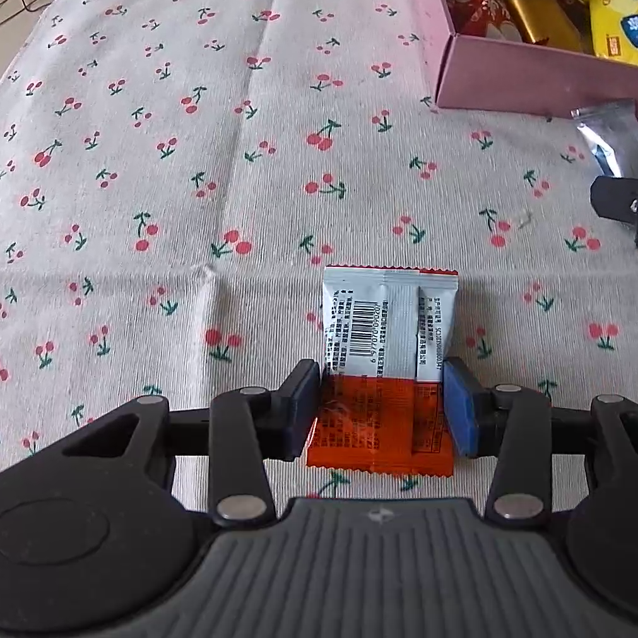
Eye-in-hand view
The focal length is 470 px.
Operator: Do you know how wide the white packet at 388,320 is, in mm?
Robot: 42 millimetres
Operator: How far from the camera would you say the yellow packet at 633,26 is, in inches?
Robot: 8.4 inches
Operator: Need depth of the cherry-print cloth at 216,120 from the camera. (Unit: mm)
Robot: 212 millimetres
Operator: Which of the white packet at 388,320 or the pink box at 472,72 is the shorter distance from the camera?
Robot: the white packet
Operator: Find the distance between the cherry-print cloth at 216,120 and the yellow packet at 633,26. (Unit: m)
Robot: 0.232 metres
